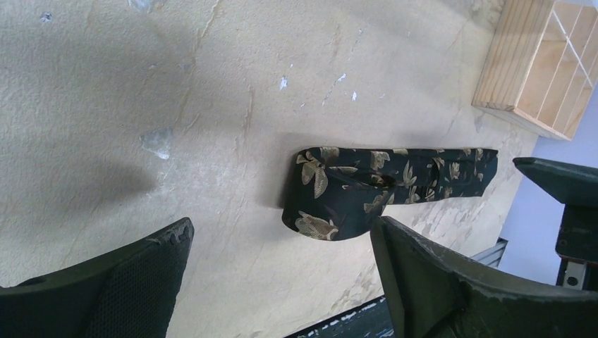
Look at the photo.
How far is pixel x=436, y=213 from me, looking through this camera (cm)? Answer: 42.6 centimetres
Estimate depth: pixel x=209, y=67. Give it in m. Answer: 0.164 metres
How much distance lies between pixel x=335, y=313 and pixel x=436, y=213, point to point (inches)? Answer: 8.0 inches
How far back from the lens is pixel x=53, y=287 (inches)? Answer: 2.6 inches
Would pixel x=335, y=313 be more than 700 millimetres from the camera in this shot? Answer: no
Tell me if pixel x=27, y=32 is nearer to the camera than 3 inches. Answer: no
